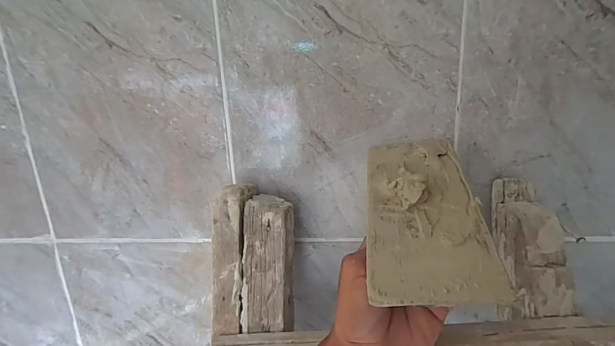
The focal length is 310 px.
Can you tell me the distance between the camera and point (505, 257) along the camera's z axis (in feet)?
1.055

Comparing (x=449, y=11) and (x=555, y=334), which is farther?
(x=449, y=11)

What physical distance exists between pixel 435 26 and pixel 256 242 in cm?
28.2

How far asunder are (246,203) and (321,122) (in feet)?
0.391

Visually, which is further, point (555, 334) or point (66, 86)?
point (66, 86)

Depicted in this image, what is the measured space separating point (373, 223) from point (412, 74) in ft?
0.567

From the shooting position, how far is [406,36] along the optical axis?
1.046 ft

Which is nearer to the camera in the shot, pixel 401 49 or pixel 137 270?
pixel 401 49

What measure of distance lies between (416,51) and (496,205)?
0.604 feet

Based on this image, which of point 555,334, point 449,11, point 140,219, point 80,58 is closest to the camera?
point 555,334

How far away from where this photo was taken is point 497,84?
0.323 m

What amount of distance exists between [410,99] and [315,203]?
0.509 ft

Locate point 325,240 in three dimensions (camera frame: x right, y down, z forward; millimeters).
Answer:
(22, 82, 383)

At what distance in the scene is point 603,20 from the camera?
0.990 feet

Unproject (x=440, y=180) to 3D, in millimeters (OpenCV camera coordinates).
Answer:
(114, 6, 270)

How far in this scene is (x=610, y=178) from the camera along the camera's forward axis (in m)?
0.334

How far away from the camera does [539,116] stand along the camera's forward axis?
32.5 centimetres

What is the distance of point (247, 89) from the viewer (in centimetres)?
34.4

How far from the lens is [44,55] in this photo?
0.348m

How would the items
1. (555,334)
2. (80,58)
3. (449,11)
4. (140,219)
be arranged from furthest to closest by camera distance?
(140,219), (80,58), (449,11), (555,334)

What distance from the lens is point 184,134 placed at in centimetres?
36.4

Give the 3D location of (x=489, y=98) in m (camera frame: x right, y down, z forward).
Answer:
(0.189, -0.078, 0.327)

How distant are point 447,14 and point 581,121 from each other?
0.178 meters
